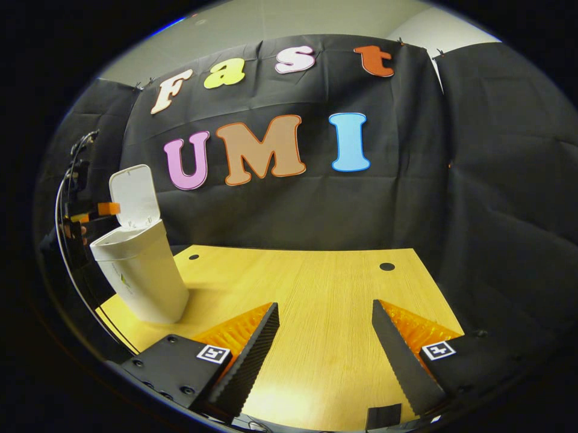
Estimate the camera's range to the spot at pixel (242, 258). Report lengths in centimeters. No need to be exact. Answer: ~79 cm
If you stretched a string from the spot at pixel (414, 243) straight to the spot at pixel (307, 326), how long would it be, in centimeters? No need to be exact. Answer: ~70 cm
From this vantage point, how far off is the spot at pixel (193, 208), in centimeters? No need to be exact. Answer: ~94 cm
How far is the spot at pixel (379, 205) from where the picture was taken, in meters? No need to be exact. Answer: ~0.79 m
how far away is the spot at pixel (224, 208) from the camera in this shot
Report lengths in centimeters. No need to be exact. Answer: ~92 cm
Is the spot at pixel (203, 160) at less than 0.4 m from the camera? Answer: no
